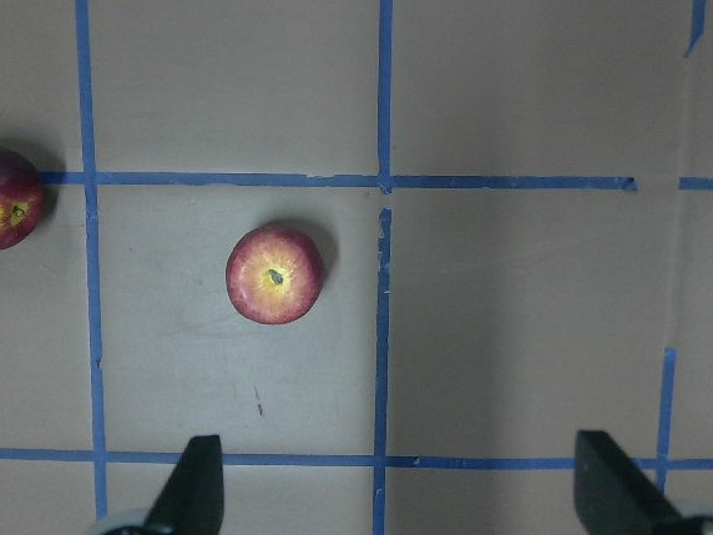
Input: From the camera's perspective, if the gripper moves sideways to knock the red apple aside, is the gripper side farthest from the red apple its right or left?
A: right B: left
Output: A
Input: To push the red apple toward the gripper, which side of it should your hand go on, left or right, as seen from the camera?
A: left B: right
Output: A
